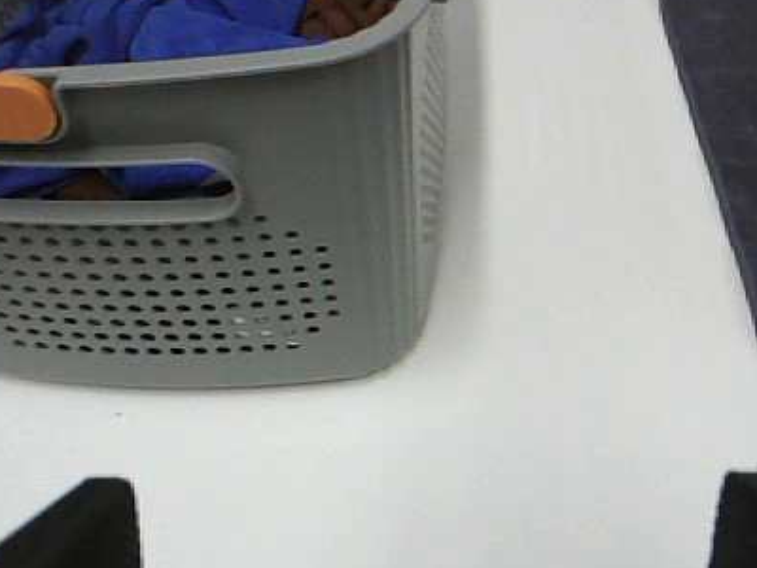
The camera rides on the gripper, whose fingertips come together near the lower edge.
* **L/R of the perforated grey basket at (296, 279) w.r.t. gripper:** left
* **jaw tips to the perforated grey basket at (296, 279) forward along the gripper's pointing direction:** 25.6 centimeters
